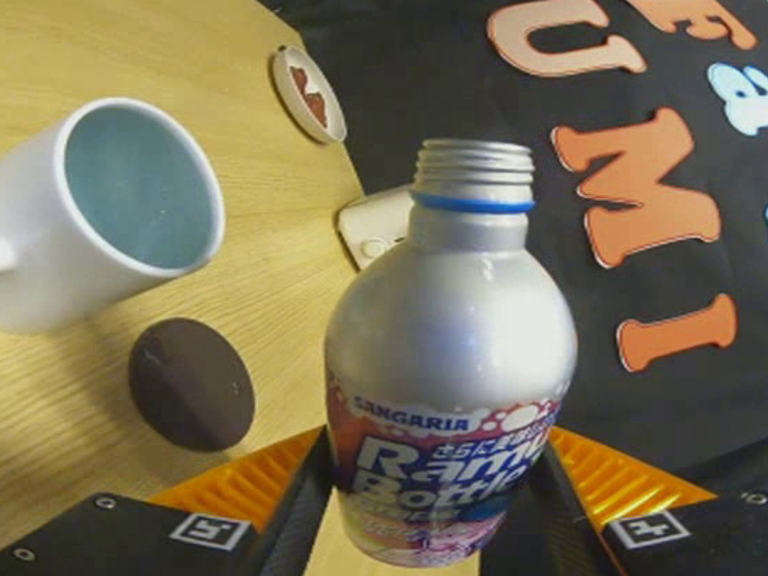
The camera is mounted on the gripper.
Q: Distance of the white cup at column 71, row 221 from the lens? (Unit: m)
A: approx. 0.096 m
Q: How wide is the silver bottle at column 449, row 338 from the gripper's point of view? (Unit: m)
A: approx. 0.064 m
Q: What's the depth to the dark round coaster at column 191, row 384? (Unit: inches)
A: approx. 8.9 in
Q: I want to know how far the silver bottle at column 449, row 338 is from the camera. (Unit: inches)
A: approx. 3.8 in
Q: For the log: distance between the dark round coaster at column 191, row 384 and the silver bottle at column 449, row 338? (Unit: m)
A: approx. 0.200 m
